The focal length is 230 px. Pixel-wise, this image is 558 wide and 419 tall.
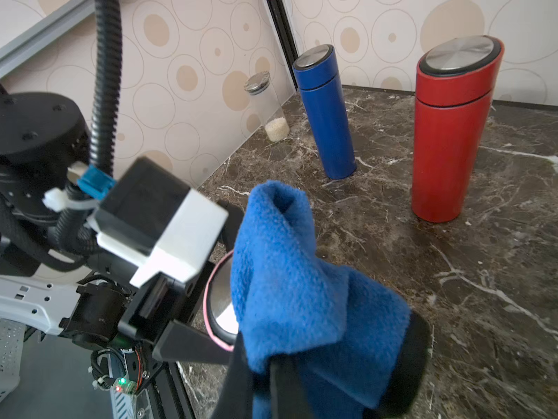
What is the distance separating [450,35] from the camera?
1.552ft

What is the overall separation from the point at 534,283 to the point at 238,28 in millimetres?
775

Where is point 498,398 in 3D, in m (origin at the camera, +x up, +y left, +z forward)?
(-0.178, -0.221, 0.255)

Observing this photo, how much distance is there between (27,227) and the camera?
139 millimetres

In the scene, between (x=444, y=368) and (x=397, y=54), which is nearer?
(x=444, y=368)

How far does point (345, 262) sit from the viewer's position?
39.2cm

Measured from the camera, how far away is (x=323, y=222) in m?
0.450

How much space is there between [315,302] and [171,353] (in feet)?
0.369

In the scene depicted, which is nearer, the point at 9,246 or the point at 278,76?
the point at 9,246

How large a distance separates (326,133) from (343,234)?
0.166m

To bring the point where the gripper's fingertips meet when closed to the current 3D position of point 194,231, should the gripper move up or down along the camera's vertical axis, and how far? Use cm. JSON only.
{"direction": "up", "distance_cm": 4.1}

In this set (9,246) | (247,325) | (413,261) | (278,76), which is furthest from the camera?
(278,76)

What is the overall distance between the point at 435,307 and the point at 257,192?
0.327 meters

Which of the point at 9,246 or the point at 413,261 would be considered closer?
the point at 9,246

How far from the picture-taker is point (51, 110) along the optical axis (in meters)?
0.120

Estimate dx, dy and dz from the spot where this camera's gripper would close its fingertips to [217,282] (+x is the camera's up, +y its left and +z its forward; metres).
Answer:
(0.004, 0.035, 0.060)

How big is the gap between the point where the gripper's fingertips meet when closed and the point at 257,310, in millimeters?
29

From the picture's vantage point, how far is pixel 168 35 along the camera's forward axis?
1.798 feet

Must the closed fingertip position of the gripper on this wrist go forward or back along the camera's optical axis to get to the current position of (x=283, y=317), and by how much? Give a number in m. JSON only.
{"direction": "back", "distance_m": 0.024}

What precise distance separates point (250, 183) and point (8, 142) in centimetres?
49.4

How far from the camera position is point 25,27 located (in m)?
0.399

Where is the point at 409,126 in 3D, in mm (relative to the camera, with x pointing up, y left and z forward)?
(159, -266, 504)

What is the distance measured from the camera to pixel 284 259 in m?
0.078

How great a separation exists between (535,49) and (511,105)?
0.260 feet

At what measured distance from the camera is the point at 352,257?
15.39 inches

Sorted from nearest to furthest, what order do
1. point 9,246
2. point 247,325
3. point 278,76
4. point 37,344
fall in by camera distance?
point 247,325 → point 9,246 → point 37,344 → point 278,76

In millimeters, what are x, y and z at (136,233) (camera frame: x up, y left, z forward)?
(-9, 56, 88)
